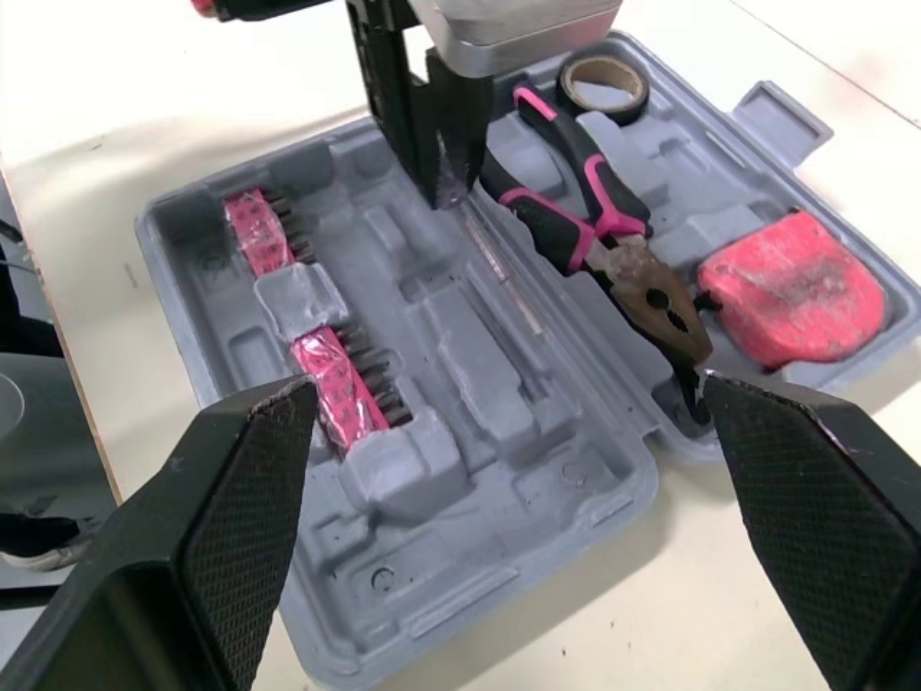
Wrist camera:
Which vertical edge of the frame is not the closest one to the pliers seen at (606,245), right or left?
=> Left.
In a NumPy image array indexed as img[row, col] with row 0 at the top, is the row index of the tape roll seen at (586,79) smaller than that of the pliers seen at (606,245)?
=> Yes.
Hooking the pliers seen at (606,245) and towing it leftward across the picture would take it which way, away from the centre or toward the centre?
=> Toward the centre.
